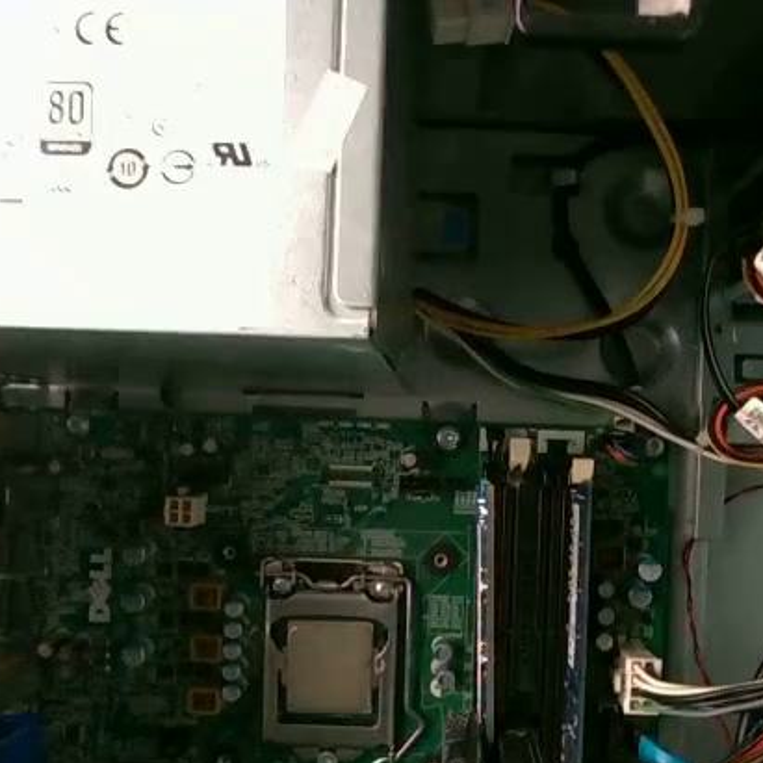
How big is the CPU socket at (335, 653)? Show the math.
True span ≈ 6.6 cm
Edge pixels: (335, 561), (335, 750)
Span in pixels = 750 - 561 = 189 px
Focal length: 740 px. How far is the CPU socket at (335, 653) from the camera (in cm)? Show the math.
Depth = focal length * true span / span in pixels = 740 * 6.6 / 189 = 25.8 cm
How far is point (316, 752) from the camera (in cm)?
25.9
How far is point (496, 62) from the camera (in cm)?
21.5
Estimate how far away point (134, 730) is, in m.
0.261
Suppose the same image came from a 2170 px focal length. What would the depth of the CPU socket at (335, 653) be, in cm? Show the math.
Depth = focal length * true span / span in pixels = 2170 * 6.6 / 189 = 75.8 cm
